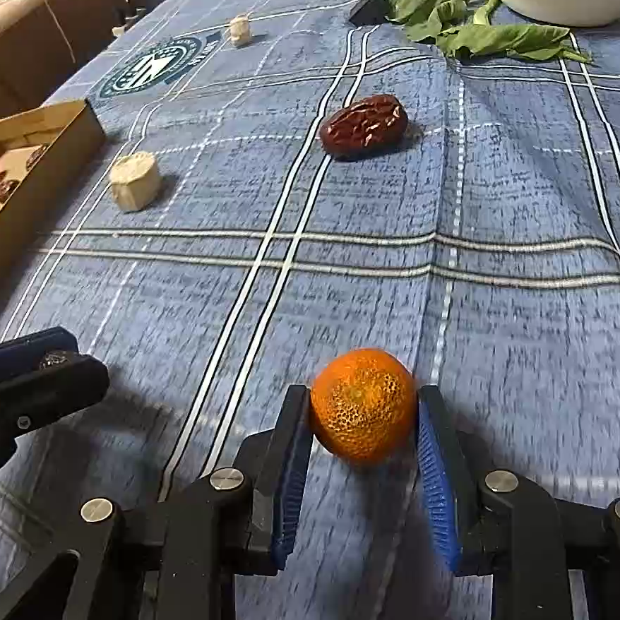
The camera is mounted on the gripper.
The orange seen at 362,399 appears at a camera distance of 0.104 meters.
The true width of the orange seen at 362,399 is 0.029 meters.
